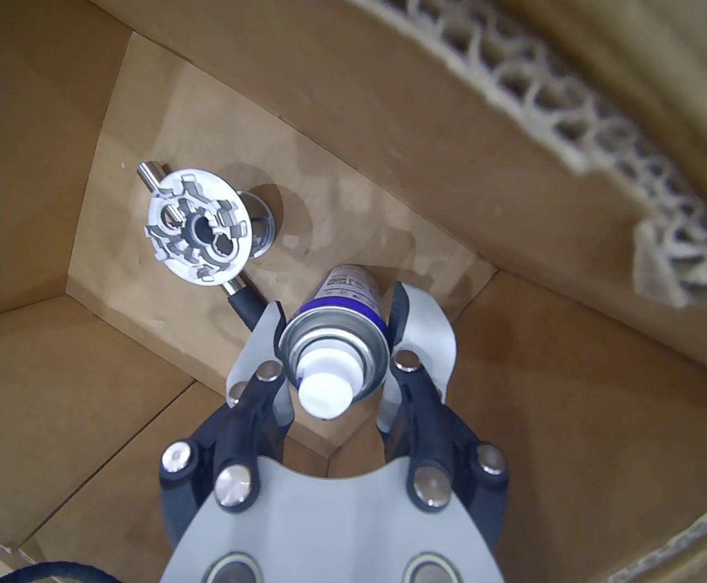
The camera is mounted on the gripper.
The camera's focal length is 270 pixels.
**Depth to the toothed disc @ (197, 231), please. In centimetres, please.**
About 13.4 cm

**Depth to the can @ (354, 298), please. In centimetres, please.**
About 10.5 cm

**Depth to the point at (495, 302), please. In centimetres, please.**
About 15.6 cm

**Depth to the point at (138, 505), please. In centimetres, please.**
About 14.6 cm

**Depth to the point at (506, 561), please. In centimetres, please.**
About 7.4 cm

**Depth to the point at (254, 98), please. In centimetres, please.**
About 14.9 cm

